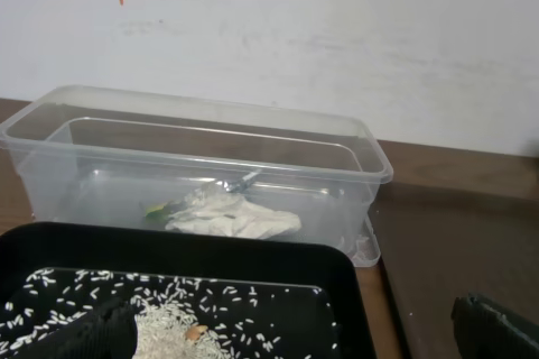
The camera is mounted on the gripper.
**How far in front of the tool tip does the black tray at column 38, row 246 sit along the gripper's pointing direction, ignoring sideways offset?
[1] 16.5cm
[2] 7.8cm
[3] 34.9cm
[4] 3.7cm**
[1]

**Tell me the sideways distance I'd have to cover to line up with the black tray at column 38, row 246.
[1] 20.1cm to the right
[2] 20.1cm to the left**
[2]

